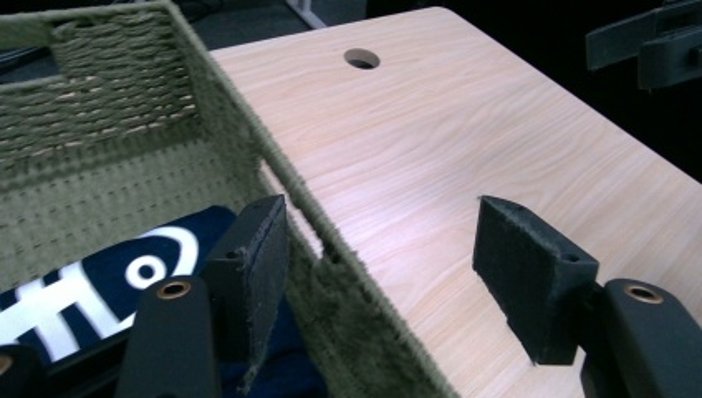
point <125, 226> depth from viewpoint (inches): 11.0
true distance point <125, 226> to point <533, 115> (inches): 19.0
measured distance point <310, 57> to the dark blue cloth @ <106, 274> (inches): 14.1
